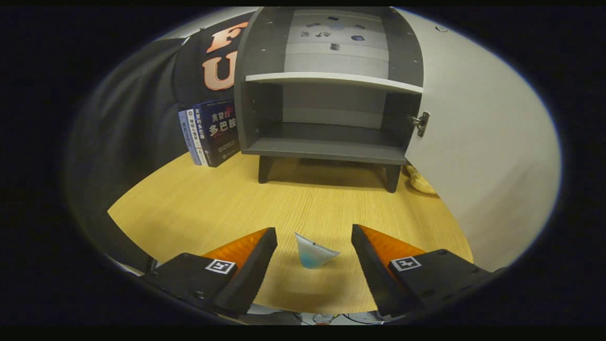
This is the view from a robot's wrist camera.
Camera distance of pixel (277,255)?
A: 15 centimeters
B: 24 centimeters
B
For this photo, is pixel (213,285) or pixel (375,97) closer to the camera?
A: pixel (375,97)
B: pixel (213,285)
B
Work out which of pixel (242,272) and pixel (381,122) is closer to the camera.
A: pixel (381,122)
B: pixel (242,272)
B
